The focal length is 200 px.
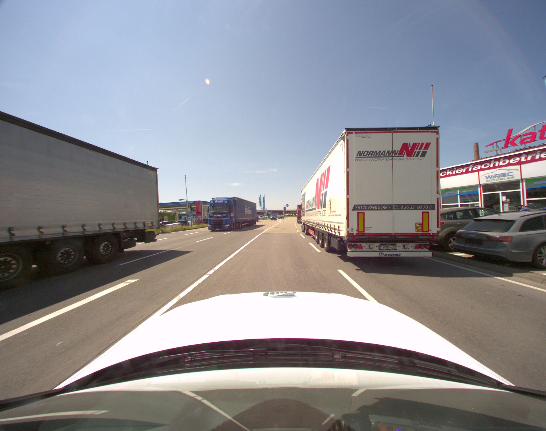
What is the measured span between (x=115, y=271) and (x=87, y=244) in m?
1.61

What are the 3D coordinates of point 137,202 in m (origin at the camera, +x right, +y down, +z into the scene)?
(-6.00, -0.50, 8.79)

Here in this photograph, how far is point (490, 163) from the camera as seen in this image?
1455 cm

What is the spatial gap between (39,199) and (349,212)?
7959 mm

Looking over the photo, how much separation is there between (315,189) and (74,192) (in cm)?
917

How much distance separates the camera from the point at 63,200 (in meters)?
5.81

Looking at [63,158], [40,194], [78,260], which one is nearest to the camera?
[40,194]

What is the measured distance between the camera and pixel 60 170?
5.79 meters

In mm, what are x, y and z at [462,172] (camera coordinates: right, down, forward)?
(14644, -3238, 16109)

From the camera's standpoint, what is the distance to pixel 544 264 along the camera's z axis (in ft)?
17.6

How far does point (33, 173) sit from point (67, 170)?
80 centimetres

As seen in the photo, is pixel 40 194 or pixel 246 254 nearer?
pixel 40 194

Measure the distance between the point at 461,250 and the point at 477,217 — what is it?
115 centimetres

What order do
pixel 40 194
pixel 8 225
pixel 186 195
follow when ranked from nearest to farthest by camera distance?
1. pixel 8 225
2. pixel 40 194
3. pixel 186 195

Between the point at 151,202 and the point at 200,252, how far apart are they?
11.3 ft

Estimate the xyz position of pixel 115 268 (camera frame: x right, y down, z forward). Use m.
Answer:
(-5.02, 1.67, 6.37)

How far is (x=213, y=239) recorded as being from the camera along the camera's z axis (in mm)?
14680

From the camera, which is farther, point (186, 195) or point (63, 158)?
point (186, 195)

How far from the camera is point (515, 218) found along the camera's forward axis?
5.74 m

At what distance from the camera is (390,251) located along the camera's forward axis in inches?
212

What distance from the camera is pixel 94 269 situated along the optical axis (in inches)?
252

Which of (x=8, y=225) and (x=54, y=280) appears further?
(x=54, y=280)

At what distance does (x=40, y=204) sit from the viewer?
5293 millimetres
